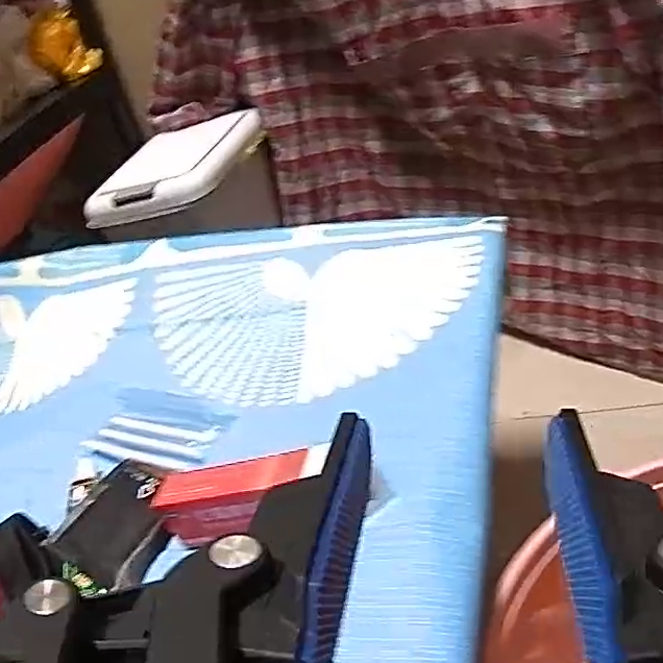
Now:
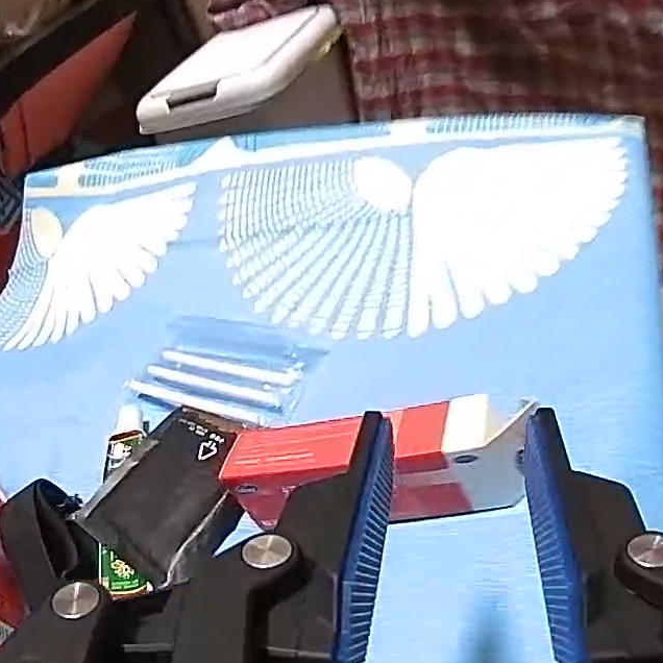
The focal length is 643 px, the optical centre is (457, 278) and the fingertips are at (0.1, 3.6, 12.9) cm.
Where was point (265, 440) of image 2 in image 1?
[188, 479]
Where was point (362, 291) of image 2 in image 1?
[266, 369]
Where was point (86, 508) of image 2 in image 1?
[54, 535]
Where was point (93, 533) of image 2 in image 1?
[60, 554]
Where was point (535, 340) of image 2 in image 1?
[392, 407]
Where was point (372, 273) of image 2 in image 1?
[274, 354]
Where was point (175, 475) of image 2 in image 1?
[120, 510]
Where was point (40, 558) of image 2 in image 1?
[22, 574]
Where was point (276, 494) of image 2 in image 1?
[194, 518]
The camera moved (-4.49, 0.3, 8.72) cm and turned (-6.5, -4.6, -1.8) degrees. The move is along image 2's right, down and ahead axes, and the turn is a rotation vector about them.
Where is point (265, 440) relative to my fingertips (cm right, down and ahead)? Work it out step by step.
Same point in image 1: (188, 479)
Lens distortion: too large to triangulate
Depth by eye ~ 23.3 cm
Right of the camera ~ -7.4 cm
Down from the camera ~ 6.2 cm
Offset = (right, down, depth) - fingertips = (-7.4, 6.2, 23.3) - (0.1, 3.6, 12.9) = (-7.5, 2.6, 10.4) cm
Is that point where the fingertips would close? no
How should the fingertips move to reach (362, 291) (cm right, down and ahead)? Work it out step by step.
Same point in image 1: (266, 369)
Lens distortion: too large to triangulate
Depth by eye ~ 34.2 cm
Right of the camera = (x - centre x) * depth / focal length = (362 - 457) * 34.2 / 643 = -5.1 cm
Down from the camera = (y - centre y) * depth / focal length = (291 - 278) * 34.2 / 643 = 0.7 cm
Offset = (right, down, depth) - fingertips = (-5.1, 0.7, 34.2) - (0.1, 3.6, 12.9) = (-5.2, -2.9, 21.3) cm
Is that point where the fingertips would close? no
